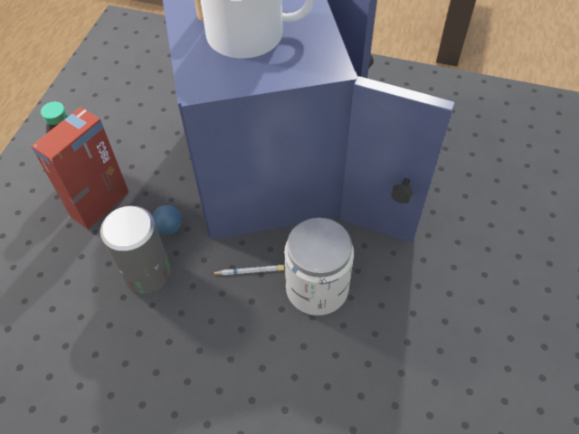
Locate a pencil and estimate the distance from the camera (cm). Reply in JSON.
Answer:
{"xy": [250, 269], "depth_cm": 83.8}

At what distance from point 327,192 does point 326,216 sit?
0.200 ft

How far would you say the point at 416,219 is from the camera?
81.6 cm

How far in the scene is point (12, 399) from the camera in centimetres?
74.9

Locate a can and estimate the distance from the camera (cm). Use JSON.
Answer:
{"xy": [136, 249], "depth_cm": 73.2}

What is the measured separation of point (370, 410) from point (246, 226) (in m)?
0.303

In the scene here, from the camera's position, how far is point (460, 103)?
1020mm

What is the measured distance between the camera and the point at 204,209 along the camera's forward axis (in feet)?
2.658

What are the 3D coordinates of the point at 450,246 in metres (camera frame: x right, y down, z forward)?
(0.231, 0.042, 0.864)

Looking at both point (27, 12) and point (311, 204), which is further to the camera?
point (27, 12)

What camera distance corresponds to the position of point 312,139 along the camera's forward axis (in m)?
0.738

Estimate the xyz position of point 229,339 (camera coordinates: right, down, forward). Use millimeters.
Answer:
(-78, 160, 789)

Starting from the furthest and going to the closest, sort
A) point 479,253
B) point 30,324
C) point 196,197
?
1. point 196,197
2. point 479,253
3. point 30,324

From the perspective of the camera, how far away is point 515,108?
101.3 cm

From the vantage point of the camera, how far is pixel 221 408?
29.11 inches

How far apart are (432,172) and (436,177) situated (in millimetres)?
210

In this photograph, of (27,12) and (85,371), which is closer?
(85,371)

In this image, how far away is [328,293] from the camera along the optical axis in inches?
29.56

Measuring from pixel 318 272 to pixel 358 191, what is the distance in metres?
0.157
